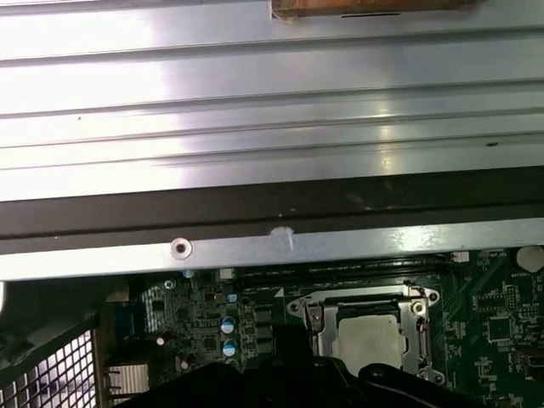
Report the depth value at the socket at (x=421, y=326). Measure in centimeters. Roughly 22.1 centimeters
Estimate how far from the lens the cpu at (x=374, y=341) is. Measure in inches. Roughly 8.6 inches
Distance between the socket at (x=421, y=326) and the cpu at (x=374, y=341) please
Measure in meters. Roughly 0.033 meters
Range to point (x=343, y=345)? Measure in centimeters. Roughly 21.9 centimeters
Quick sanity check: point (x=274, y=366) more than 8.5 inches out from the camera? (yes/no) No
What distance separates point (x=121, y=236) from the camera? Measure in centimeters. Roughly 7.6 centimeters
